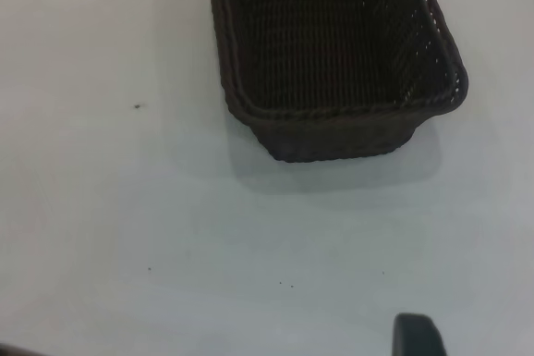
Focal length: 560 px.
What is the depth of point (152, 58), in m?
0.578
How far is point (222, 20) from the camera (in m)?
0.471
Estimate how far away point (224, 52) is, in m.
0.454
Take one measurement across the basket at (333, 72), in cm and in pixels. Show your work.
Real size ≈ 19.7 cm
Opposite edges: (220, 75), (467, 75)
Size in the image = 467 - 220 = 247 px
